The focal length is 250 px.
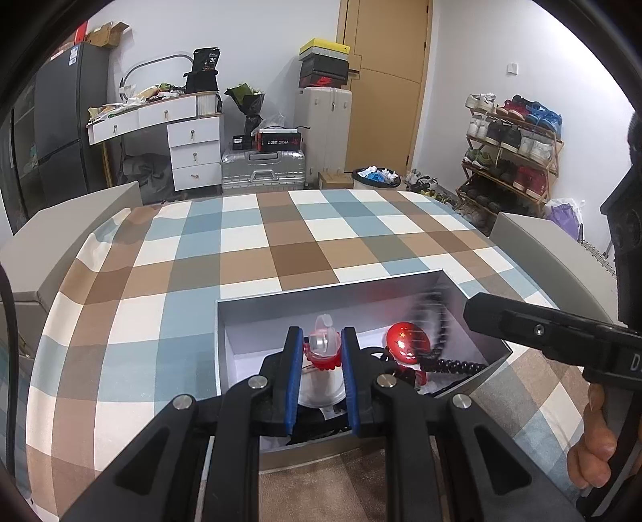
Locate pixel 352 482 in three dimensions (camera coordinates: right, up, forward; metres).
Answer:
(0.020, -0.134, 0.116)

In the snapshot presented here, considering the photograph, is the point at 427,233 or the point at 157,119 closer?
the point at 427,233

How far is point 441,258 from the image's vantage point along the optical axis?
332mm

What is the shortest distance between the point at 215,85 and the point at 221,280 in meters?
1.561

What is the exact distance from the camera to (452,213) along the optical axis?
1.598 feet

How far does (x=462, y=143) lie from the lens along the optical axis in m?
1.576

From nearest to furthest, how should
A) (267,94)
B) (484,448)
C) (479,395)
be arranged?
1. (484,448)
2. (479,395)
3. (267,94)

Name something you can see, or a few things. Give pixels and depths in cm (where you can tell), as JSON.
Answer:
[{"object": "black beaded strand", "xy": [454, 366]}, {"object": "box", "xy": [401, 289], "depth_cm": 19.5}, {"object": "bench", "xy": [248, 257], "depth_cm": 29.3}, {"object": "red badge", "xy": [407, 341], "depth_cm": 20.3}, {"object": "white round badge", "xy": [321, 388], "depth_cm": 12.1}, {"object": "small clear-and-red ring", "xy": [323, 345]}]

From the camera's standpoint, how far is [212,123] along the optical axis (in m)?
1.185

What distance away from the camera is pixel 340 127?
4.514 feet

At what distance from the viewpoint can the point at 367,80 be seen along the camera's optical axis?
1590 millimetres

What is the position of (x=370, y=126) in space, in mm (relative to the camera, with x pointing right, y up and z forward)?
(432, 1306, 1874)

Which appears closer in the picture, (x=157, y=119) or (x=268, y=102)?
(x=157, y=119)

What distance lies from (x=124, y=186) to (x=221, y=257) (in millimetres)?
356

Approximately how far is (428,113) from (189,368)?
2574 mm

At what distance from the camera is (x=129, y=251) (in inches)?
10.96

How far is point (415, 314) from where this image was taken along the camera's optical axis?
0.225 metres

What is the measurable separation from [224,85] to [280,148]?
2.914ft
